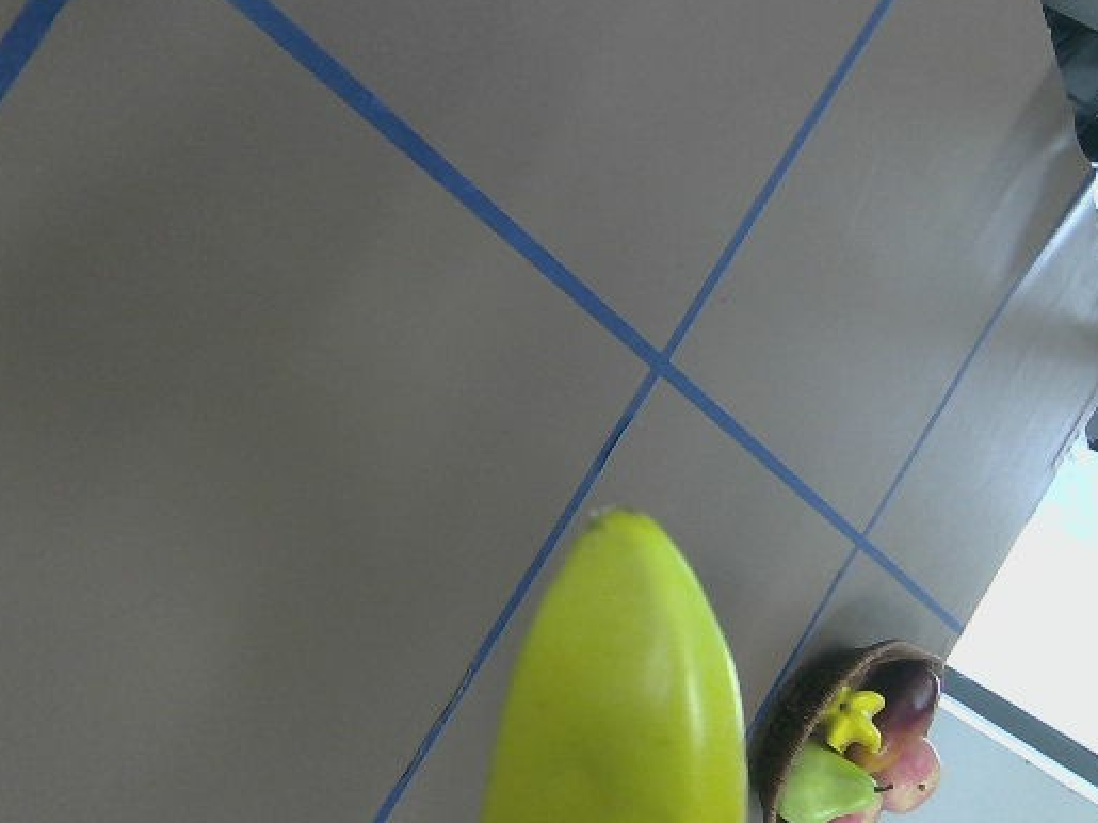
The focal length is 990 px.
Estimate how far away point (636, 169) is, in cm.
52.6
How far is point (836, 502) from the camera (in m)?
0.825
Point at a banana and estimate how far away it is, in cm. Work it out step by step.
Position in the image: (621, 751)
Edges: (512, 683), (736, 683)
Size in pixels = 736 - 512 = 224 px
True size ≈ 3.1 cm
Distance from the camera = focal length × true size / size in pixels = 990 × 3.1 / 224 = 13.7 cm
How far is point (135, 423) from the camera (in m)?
0.395
